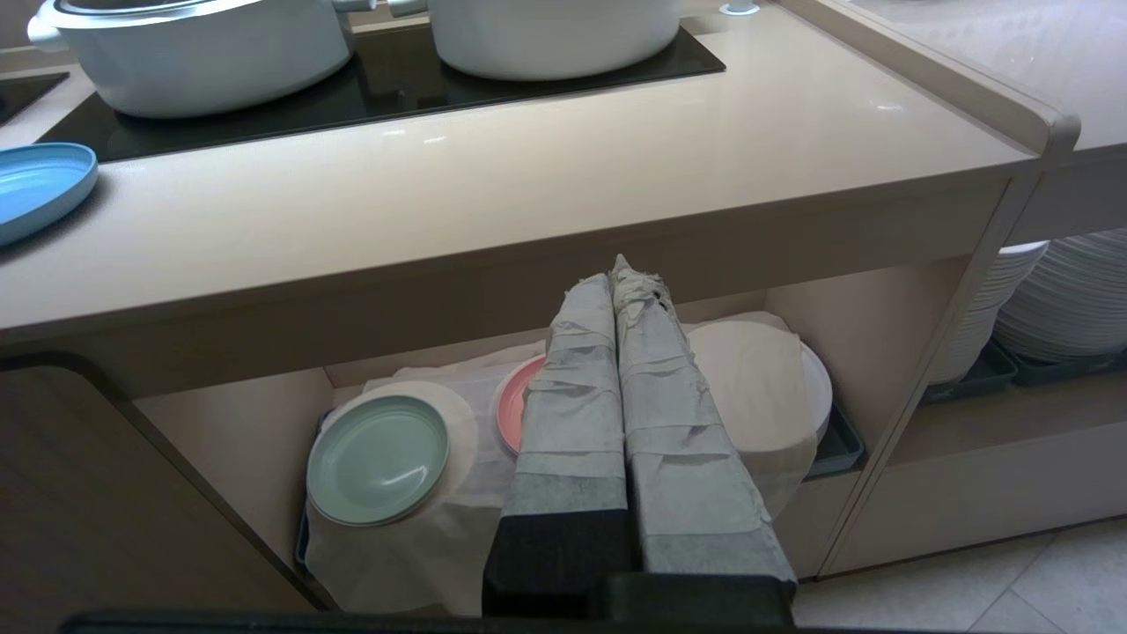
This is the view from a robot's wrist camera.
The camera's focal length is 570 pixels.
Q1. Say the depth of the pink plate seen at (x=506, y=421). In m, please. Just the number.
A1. 0.772

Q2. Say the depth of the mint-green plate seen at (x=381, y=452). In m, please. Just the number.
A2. 0.764

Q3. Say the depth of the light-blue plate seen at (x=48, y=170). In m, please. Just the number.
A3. 0.556

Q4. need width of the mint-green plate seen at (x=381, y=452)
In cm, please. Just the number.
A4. 18.9

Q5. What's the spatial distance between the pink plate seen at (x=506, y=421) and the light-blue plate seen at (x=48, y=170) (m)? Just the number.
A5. 0.564

